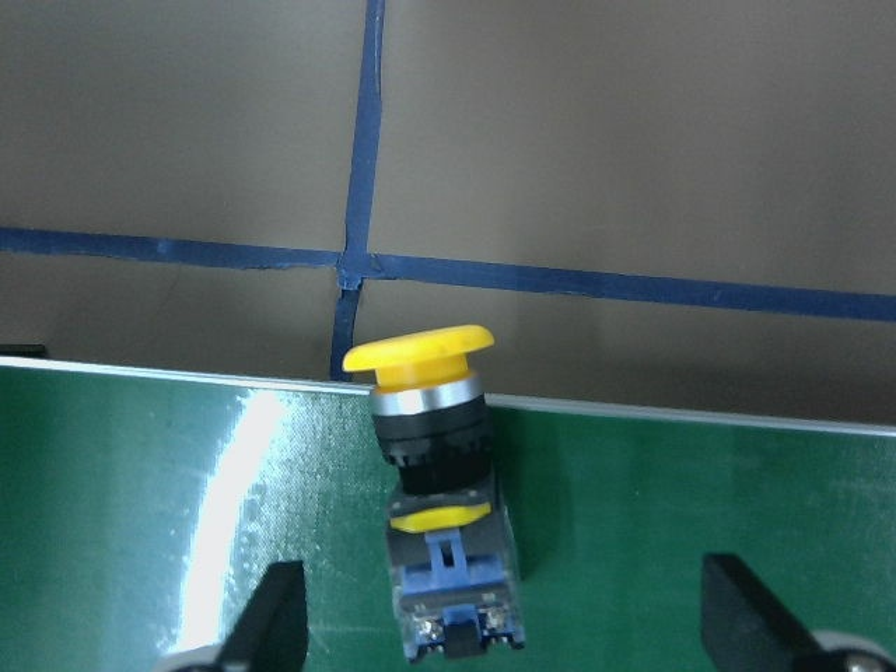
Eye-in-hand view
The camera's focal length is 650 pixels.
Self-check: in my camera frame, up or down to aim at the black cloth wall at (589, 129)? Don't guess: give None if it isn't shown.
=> None
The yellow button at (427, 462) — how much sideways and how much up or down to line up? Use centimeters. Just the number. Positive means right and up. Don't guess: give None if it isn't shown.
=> (-1.8, 2.3)
